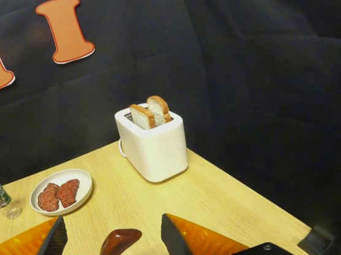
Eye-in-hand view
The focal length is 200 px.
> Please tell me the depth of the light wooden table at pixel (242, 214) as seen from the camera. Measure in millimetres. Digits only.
331
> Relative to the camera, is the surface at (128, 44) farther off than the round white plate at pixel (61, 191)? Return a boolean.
True
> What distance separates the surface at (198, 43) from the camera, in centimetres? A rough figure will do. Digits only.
82
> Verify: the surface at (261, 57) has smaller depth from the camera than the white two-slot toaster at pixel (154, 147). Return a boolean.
False
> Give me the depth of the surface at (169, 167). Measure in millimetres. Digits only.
449
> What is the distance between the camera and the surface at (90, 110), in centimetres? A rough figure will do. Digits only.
71
